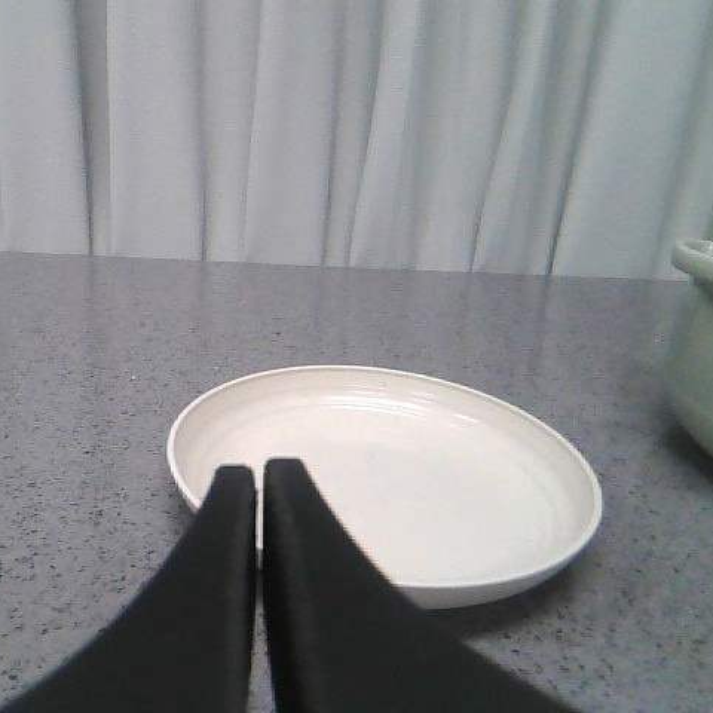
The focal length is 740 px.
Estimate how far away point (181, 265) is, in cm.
75.8
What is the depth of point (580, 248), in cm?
77.7
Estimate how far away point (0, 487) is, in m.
0.357
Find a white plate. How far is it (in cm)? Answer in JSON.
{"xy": [458, 490], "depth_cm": 35.5}
